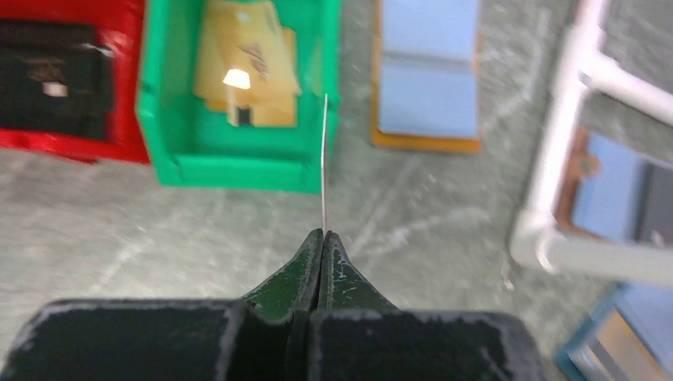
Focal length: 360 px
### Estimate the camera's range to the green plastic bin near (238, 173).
26.5 cm

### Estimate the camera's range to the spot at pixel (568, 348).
34.2 cm

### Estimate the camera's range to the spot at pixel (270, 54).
30.8 cm

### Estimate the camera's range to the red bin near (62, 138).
21.5 cm

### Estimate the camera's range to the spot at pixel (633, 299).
35.4 cm

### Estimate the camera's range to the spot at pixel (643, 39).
39.1 cm

